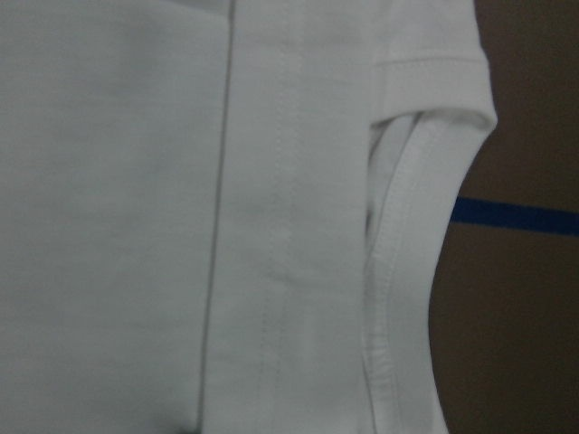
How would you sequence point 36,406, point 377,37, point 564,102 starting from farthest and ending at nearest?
1. point 564,102
2. point 377,37
3. point 36,406

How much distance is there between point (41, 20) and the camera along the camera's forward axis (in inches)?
4.94

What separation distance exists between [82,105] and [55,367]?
7.9 centimetres

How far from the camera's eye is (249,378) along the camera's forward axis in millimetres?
135

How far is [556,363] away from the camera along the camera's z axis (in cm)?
16.8

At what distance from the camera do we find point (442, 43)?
0.497 feet

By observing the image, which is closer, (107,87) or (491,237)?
(107,87)

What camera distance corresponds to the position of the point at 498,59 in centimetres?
16.4

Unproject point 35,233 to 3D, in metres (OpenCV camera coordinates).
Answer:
(-0.075, 0.005, 0.123)

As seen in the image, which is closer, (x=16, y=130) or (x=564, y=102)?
(x=16, y=130)

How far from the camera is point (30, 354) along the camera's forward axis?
122 millimetres

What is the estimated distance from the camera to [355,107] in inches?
5.74

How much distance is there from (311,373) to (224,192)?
0.067m

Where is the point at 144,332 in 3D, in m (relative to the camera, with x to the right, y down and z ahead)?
(-0.045, 0.036, 0.129)

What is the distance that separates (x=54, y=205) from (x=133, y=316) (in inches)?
1.59

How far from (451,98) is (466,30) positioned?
27 mm

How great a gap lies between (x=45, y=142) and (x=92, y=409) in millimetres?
81

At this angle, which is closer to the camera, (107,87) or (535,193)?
(107,87)

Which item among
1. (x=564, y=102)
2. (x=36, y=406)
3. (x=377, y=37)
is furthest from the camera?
(x=564, y=102)

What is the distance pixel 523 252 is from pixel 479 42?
0.084 meters

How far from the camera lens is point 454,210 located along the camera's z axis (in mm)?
158

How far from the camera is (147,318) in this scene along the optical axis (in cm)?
12.9

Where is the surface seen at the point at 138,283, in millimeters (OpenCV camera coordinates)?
(-47, 21, 129)
